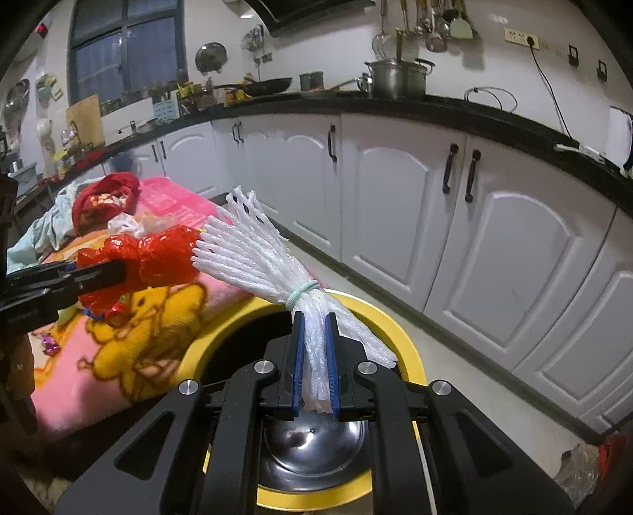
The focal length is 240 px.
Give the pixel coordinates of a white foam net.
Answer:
(253, 254)

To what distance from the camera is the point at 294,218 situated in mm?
1149

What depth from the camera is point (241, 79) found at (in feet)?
5.70

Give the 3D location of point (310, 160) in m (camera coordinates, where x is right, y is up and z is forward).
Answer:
(-0.015, 0.372, 0.858)

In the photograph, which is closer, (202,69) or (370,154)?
(370,154)

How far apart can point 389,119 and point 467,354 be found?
781mm

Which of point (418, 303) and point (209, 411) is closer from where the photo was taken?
point (209, 411)

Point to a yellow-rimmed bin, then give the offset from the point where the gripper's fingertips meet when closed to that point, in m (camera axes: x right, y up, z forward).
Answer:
[380, 325], offset (0.077, -0.041, 0.144)

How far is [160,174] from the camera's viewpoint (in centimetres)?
131.9

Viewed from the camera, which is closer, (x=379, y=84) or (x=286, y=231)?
(x=379, y=84)

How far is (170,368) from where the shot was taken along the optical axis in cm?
22.5

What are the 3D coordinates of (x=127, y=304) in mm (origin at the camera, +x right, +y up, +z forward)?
(-235, -56, 235)

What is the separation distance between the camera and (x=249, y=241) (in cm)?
14.0

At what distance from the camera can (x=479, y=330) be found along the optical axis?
0.58 m

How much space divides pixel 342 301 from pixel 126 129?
87.15 inches

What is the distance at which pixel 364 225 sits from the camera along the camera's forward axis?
0.80m

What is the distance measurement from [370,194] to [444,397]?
71.2cm

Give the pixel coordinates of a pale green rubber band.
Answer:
(303, 290)

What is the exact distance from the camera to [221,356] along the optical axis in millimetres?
279

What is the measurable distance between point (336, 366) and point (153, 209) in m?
0.59
